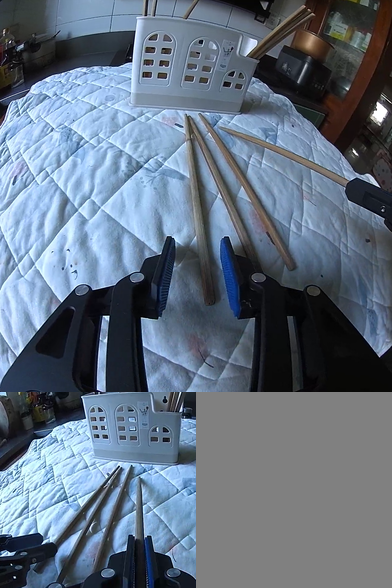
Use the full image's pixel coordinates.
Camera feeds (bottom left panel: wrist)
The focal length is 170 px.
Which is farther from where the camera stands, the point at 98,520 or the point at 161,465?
the point at 161,465

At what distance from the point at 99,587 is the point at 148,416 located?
0.278m

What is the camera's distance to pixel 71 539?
0.735 ft

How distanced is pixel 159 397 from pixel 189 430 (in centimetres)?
21.4

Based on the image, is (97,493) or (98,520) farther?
(97,493)

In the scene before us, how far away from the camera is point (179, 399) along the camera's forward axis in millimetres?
224

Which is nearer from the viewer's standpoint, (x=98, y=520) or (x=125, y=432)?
(x=98, y=520)

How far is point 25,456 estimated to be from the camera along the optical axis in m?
0.532

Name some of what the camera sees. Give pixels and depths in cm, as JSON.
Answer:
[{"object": "holder", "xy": [132, 432], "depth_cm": 30.1}]

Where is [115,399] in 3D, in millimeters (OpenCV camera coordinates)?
(23, -162, 273)

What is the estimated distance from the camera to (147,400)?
24.9cm

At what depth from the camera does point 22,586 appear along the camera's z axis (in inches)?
4.86

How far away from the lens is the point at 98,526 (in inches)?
9.10

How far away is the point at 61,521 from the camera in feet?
0.832

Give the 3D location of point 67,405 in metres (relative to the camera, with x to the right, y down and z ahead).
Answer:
(-0.225, -0.552, 1.014)

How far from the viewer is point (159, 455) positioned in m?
0.307

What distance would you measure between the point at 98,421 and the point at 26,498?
0.211 metres

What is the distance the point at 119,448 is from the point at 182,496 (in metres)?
0.163
